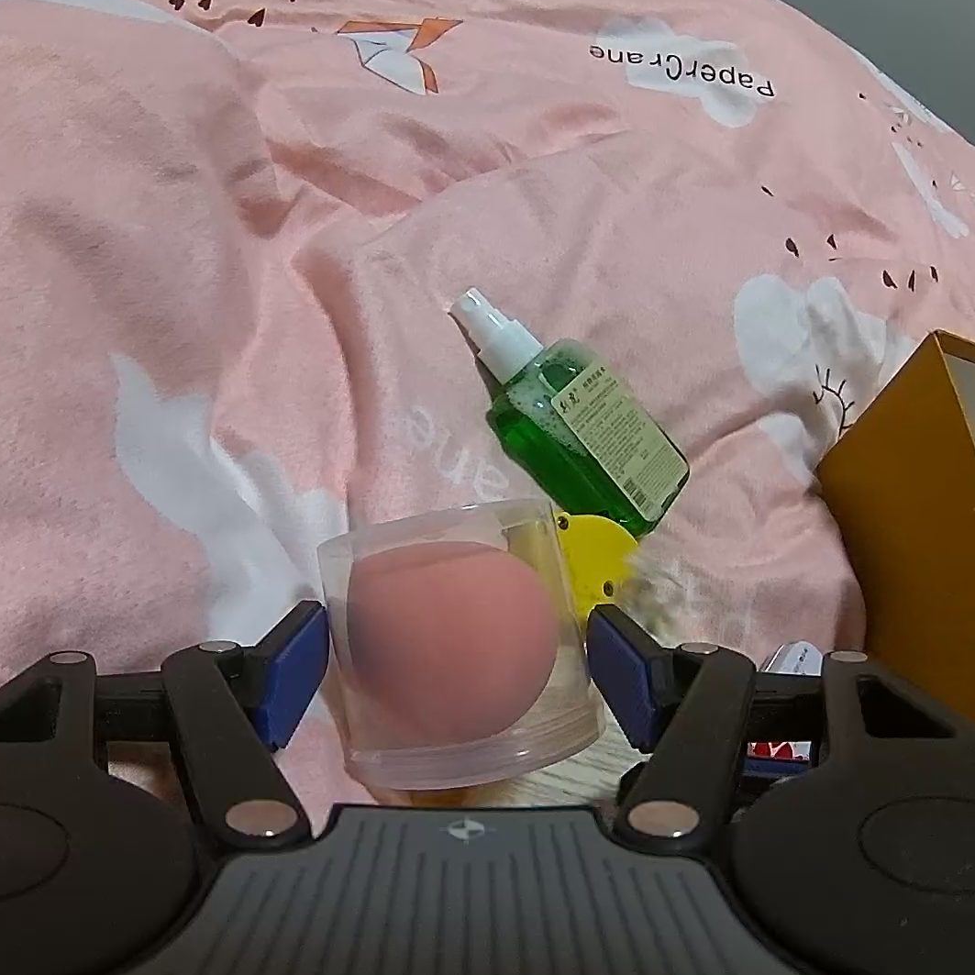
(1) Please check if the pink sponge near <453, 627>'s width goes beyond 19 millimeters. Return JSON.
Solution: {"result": true}
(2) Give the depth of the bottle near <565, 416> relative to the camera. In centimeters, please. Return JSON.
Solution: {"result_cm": 25.8}
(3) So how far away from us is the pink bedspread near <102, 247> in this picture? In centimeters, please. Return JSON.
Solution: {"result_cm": 14.9}
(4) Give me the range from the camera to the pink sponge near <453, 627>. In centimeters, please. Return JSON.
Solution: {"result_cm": 12.6}
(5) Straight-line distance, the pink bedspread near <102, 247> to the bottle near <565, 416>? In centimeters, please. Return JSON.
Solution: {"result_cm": 17.3}
